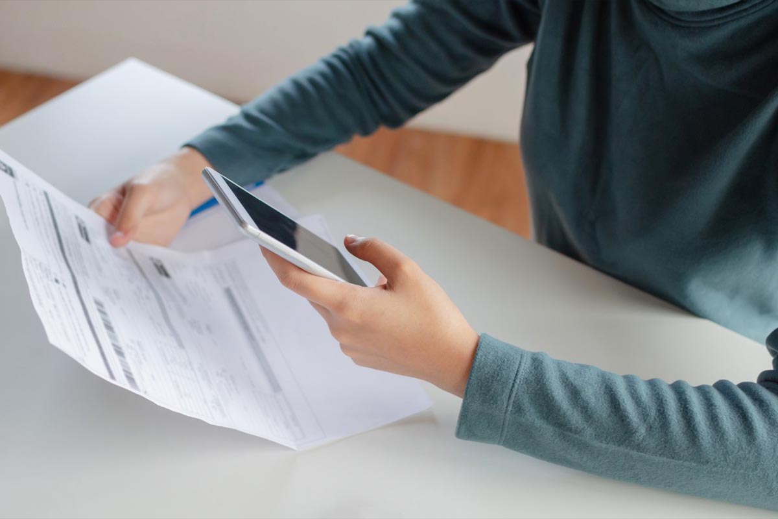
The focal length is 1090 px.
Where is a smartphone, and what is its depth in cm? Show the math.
Pixel: (280, 231)
Endpoints: (202, 175), (365, 285)
Span in pixels = sqrt((365 - 202)^2 + (285 - 175)^2) = 197 px
True span: about 13.2 cm
Distance from the camera = focal length * true span / span in pixels = 1090 * 13.2 / 197 = 73.0 cm
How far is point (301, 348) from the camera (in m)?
0.83
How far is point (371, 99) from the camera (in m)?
1.04
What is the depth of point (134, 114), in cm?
105.9
